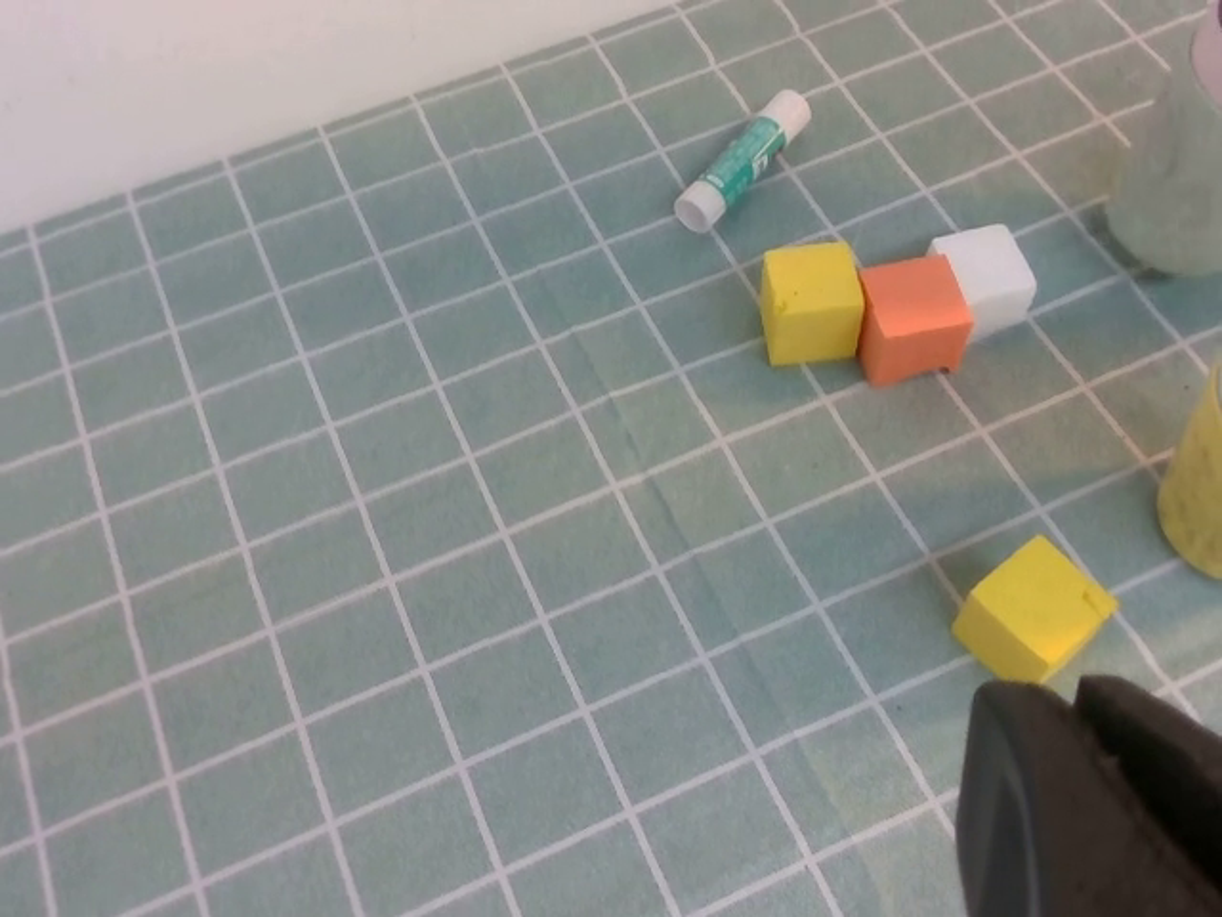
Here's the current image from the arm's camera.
Assuming the lens faces north, is the yellow cup west or east of the orange block at pixel [919, 316]? -> east
Going by the picture, should the yellow cup be shifted right or left to make it less off-centre? -> left
